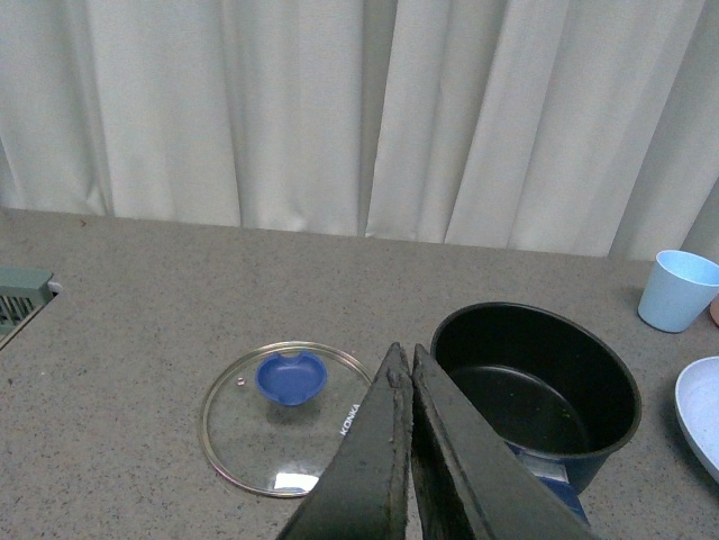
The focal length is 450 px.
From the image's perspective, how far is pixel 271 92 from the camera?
0.596 meters

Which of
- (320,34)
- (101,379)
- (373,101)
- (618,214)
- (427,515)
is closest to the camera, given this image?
(427,515)

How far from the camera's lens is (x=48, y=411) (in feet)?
1.323

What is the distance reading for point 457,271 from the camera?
64.6 cm

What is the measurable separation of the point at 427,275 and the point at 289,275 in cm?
19.2

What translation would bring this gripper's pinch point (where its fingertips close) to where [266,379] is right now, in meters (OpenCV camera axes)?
(-0.090, 0.070, 0.285)

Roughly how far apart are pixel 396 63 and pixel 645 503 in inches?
20.40

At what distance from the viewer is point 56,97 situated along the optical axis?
0.613 m

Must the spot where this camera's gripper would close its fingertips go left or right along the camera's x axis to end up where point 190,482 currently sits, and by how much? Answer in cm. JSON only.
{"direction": "left", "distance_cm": 14.5}

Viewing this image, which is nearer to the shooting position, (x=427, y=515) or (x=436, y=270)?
(x=427, y=515)

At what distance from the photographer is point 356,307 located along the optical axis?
55.9cm

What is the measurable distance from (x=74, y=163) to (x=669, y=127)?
2.827ft

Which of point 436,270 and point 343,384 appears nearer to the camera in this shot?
point 343,384

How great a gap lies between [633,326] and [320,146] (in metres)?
0.476

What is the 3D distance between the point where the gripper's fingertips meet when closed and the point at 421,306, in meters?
0.474

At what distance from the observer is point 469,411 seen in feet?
0.252

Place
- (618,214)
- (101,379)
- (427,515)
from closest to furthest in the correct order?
(427,515)
(101,379)
(618,214)

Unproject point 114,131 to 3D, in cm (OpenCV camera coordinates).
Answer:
(-34.8, -20.7, 63.2)

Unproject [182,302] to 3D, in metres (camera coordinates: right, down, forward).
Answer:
(-0.214, 0.030, 0.544)

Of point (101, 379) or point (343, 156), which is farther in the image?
point (343, 156)

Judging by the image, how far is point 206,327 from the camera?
509mm

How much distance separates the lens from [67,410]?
0.406 m

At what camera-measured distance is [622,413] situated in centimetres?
36.5

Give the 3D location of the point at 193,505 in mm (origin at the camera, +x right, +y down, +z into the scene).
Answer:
(-126, 175, 341)

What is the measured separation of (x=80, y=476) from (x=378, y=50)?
553 millimetres

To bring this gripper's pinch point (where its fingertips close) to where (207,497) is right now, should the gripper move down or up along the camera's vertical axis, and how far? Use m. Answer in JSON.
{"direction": "down", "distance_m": 0.153}

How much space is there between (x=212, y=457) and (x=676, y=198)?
2.337 ft
